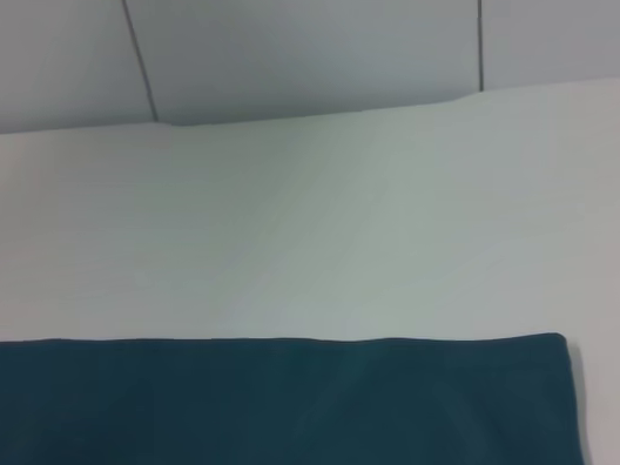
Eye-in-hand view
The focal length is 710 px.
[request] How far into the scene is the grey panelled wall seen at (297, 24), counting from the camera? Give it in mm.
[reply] Close to 819 millimeters.
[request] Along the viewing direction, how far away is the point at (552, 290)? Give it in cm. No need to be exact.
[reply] About 49 centimeters.
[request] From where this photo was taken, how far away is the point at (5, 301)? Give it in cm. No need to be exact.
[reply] I'd say 59 centimeters.
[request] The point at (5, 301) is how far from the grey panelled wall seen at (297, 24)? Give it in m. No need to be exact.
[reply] They're about 0.45 meters apart.
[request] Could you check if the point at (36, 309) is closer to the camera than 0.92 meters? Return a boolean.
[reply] true
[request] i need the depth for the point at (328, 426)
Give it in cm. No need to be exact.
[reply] Close to 41 centimeters.
